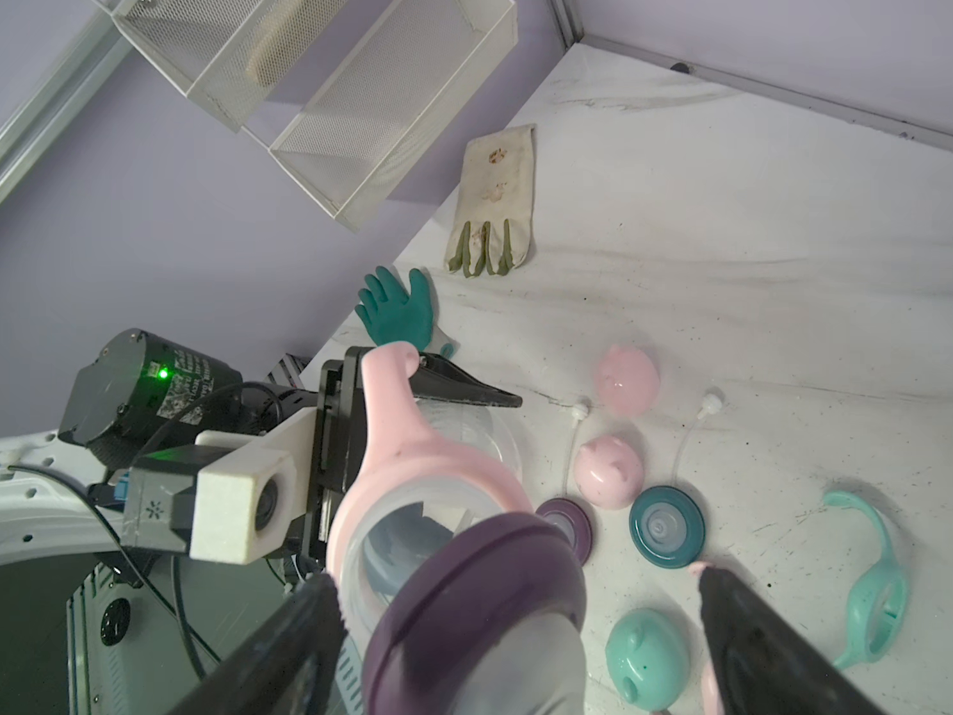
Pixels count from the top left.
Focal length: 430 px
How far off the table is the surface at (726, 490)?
Roughly 0.000 metres.
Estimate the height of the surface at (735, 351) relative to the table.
Roughly 0.000 metres.
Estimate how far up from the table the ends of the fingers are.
Roughly 0.368 metres.
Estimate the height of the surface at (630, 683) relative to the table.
Roughly 0.051 metres.
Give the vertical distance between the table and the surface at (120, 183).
Roughly 0.310 metres.
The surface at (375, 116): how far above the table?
Roughly 0.161 metres.
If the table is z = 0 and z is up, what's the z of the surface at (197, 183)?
Roughly 0.256 metres.
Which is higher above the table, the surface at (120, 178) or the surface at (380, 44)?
The surface at (120, 178).
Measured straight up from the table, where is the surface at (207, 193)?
Roughly 0.242 metres.
